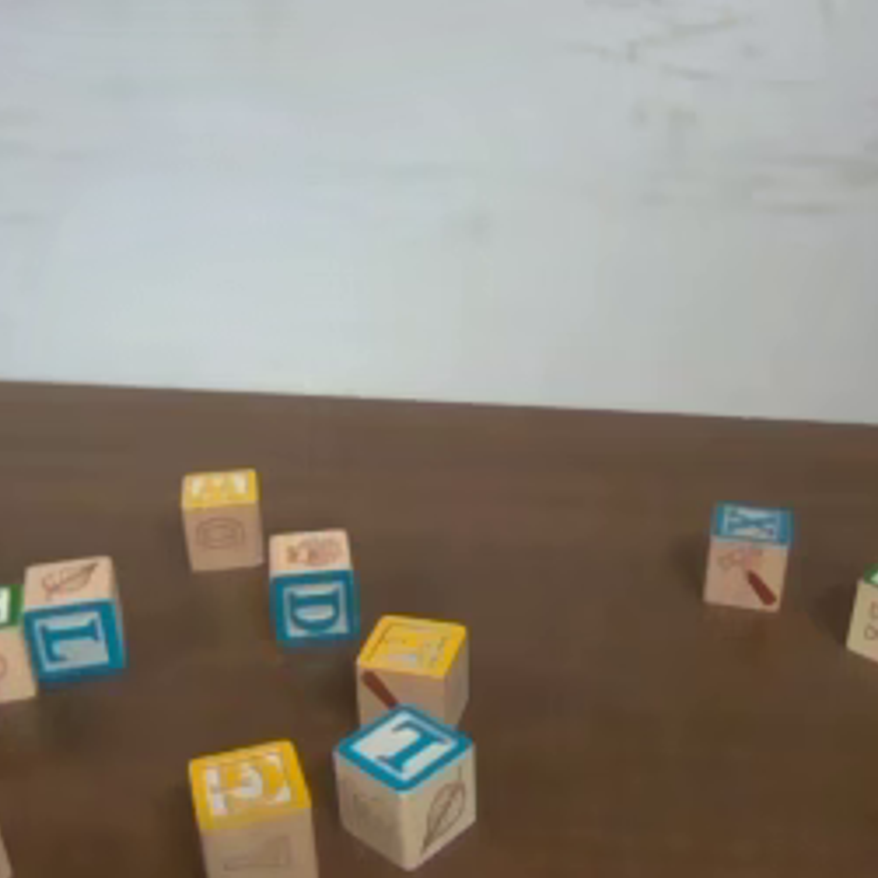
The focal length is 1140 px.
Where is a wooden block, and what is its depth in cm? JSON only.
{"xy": [407, 757], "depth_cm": 33.3}
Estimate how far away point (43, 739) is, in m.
0.39
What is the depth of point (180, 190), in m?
0.60
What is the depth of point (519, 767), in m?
0.38
